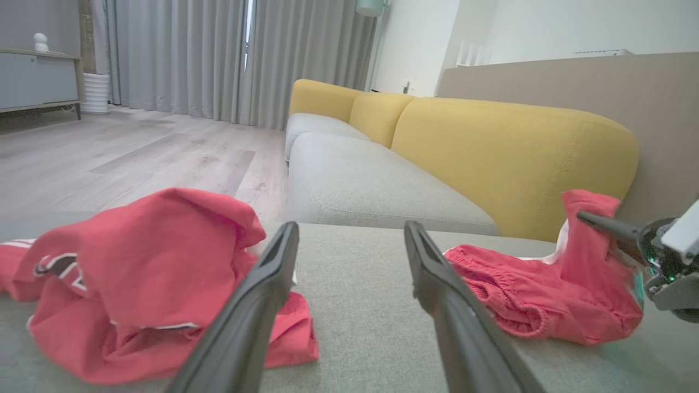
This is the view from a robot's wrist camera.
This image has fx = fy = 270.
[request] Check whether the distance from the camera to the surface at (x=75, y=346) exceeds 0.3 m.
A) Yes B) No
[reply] B
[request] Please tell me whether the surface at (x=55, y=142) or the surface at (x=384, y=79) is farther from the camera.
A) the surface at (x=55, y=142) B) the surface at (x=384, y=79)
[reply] B
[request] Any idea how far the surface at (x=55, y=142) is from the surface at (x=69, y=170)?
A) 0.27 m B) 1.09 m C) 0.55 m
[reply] C
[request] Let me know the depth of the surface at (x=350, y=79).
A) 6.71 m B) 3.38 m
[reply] B
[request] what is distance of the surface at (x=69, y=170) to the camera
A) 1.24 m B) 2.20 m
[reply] A
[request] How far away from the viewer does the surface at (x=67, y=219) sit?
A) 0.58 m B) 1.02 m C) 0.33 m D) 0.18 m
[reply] C
